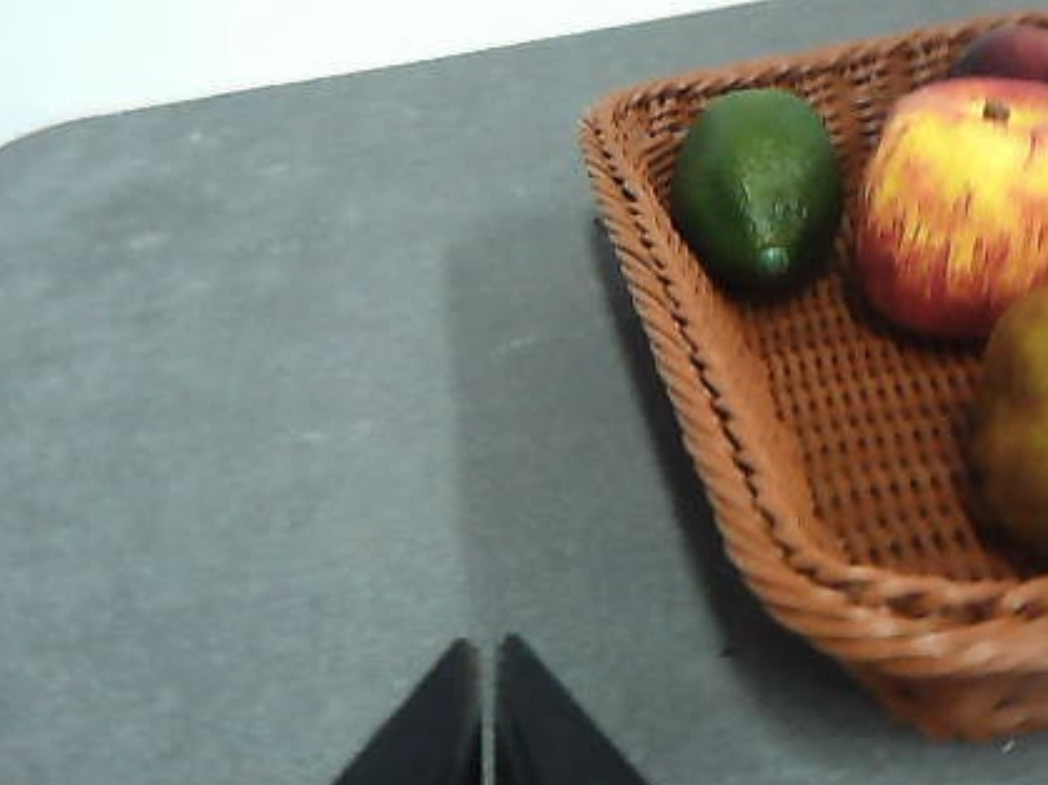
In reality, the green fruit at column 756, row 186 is 5.3 centimeters wide.
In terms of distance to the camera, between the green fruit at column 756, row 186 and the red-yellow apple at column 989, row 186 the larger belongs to the green fruit.
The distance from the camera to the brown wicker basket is 32.2 centimeters.
